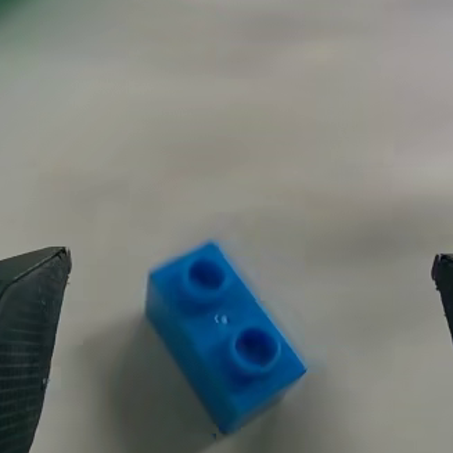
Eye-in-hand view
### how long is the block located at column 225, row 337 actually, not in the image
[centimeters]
3.5 cm

